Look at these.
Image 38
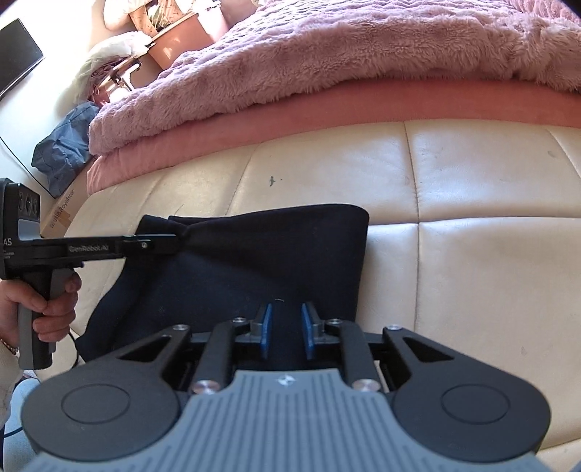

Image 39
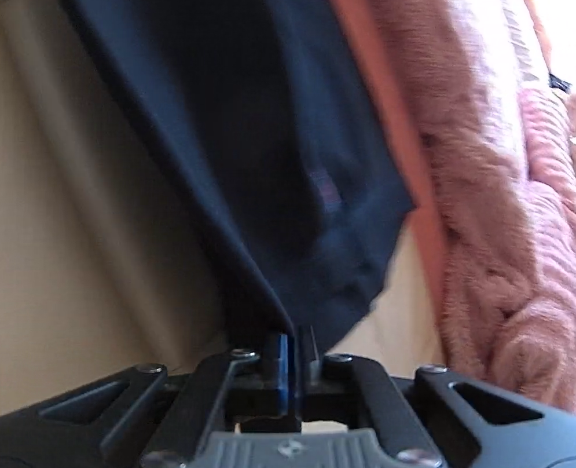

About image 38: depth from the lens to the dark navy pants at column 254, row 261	20.3 cm
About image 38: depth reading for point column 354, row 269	17.4 cm
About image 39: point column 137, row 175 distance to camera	19.6 cm
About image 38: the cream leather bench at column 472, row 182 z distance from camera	19.4 cm
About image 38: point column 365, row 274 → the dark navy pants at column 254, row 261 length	8.2 cm
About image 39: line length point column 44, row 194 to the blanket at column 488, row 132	49.3 cm
